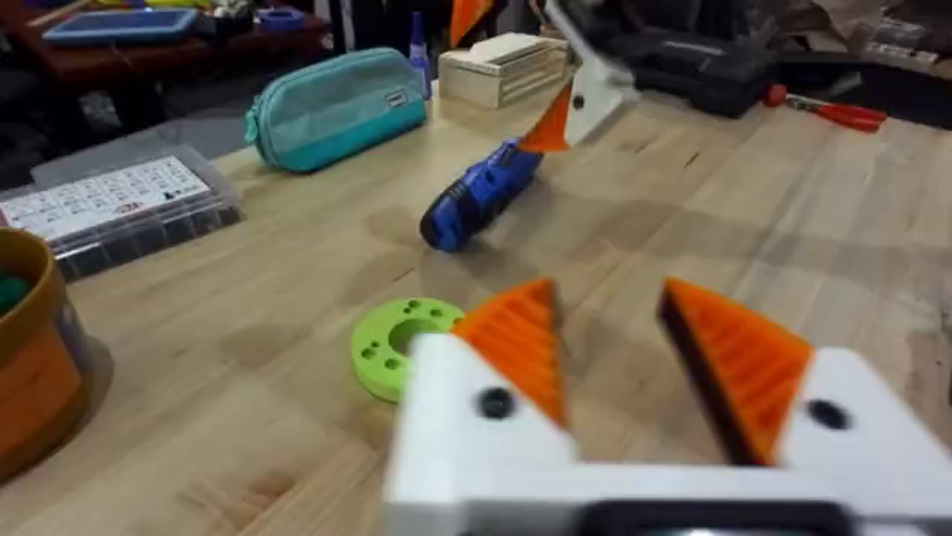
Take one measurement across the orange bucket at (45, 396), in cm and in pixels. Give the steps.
True size: about 12.4 cm
Opposite edges: (43, 241), (43, 454)
Apparent size = 454 - 241 = 213 px
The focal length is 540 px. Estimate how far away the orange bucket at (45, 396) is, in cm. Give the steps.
Distance from the camera = focal length * true size / apparent size = 540 * 12.4 / 213 = 31.4 cm
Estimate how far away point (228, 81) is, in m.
1.646
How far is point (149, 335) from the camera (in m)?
0.403
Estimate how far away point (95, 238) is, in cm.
45.3
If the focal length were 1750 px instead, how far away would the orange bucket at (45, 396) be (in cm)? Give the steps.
Distance from the camera = focal length * true size / apparent size = 1750 * 12.4 / 213 = 101.9 cm
